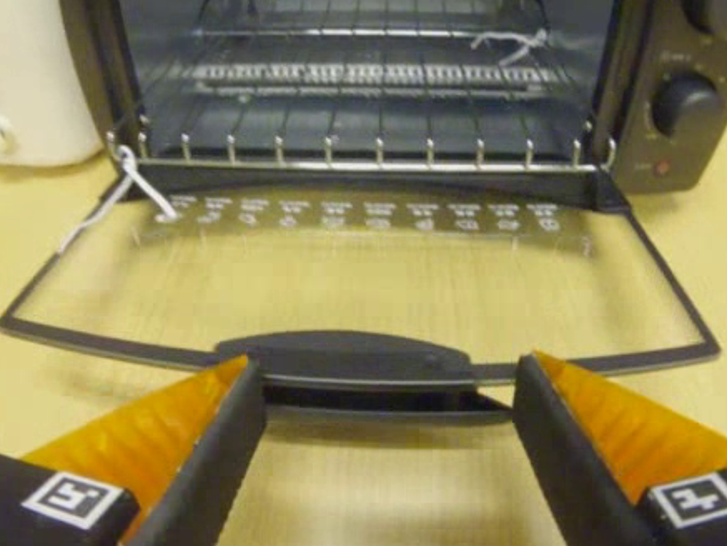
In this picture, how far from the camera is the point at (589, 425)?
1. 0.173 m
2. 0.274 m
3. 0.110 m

3. 0.110 m

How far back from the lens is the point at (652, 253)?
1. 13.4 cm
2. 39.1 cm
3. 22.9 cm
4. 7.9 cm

3. 22.9 cm

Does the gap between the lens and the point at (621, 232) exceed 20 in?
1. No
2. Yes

1. No

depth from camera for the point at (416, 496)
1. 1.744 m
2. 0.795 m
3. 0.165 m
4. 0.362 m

3. 0.165 m

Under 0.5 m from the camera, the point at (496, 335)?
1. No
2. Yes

2. Yes

